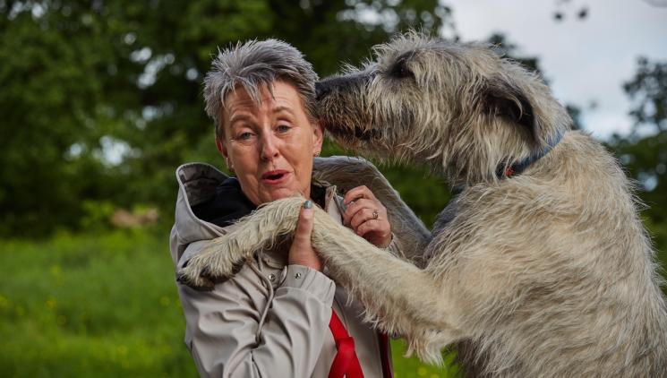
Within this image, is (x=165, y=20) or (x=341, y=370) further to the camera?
(x=165, y=20)

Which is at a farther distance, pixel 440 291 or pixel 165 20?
pixel 165 20

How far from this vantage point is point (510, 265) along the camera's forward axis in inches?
117

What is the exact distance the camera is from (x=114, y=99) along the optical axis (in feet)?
65.8

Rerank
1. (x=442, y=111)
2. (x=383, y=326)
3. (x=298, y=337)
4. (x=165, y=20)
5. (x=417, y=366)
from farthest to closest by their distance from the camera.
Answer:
1. (x=165, y=20)
2. (x=417, y=366)
3. (x=442, y=111)
4. (x=383, y=326)
5. (x=298, y=337)

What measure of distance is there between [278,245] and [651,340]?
1.46m

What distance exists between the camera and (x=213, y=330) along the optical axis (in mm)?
2494

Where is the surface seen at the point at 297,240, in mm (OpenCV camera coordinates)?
(-122, 175, 2773)

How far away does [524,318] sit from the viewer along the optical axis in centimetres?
306

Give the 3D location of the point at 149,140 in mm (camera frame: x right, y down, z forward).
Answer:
(-4180, -1111, 18578)

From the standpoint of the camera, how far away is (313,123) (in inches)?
120

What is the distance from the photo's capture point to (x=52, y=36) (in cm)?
1628

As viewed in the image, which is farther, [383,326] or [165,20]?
[165,20]

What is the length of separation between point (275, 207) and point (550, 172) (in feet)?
3.51

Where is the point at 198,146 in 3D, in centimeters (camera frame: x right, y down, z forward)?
(-211, -66, 1275)

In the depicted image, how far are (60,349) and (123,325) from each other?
54.8 inches

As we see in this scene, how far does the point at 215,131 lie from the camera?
2973mm

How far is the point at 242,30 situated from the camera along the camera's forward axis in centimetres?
1590

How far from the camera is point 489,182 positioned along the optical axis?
3215 mm

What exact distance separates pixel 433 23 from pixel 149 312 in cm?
506

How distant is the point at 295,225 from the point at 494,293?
767mm

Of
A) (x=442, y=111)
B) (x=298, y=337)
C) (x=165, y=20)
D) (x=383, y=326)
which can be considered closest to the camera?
(x=298, y=337)

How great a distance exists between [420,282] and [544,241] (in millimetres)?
487
